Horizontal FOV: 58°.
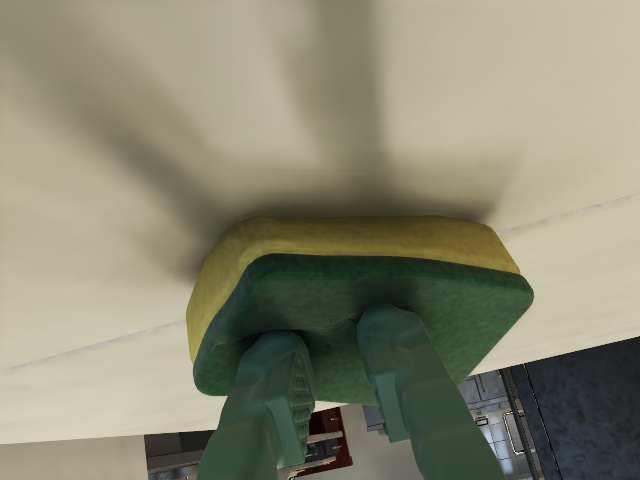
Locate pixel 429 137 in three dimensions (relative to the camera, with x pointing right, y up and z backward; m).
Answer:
(0.026, 0.024, -0.136)

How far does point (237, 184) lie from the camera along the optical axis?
138 millimetres

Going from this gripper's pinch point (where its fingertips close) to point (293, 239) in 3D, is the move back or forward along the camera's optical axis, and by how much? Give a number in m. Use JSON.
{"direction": "back", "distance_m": 0.020}

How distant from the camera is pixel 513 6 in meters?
0.098

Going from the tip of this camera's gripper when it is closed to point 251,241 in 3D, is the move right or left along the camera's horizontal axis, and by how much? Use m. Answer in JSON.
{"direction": "left", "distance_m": 0.022}

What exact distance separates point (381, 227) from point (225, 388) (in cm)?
6.8

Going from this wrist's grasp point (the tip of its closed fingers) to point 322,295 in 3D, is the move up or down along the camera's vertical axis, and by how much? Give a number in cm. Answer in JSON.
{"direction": "up", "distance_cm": 2.1}

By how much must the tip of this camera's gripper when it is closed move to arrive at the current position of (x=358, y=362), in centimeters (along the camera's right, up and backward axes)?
(0.7, -0.3, -1.2)

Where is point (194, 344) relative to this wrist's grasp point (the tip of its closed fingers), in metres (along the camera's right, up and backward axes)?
(-0.043, 0.003, -0.006)

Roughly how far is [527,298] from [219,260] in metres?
0.094

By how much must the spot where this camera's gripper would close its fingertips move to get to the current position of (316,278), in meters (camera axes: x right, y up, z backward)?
(-0.006, 0.026, 0.025)

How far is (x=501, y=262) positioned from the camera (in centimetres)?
18.0

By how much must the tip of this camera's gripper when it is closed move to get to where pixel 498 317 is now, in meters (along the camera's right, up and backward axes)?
(0.051, 0.011, -0.011)

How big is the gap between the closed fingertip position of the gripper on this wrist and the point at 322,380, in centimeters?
1.8

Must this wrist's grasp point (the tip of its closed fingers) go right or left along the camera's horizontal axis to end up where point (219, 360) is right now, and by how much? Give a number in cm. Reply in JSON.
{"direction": "left", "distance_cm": 3.4}

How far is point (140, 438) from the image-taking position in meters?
0.866

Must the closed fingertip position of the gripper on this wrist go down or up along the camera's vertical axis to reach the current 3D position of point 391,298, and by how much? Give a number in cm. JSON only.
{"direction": "up", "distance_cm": 1.9}

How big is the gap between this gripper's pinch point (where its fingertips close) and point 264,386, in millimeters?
34

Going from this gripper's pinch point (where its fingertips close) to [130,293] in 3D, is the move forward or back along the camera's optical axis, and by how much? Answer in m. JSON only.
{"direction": "forward", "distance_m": 0.029}

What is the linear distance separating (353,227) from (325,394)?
0.061 meters
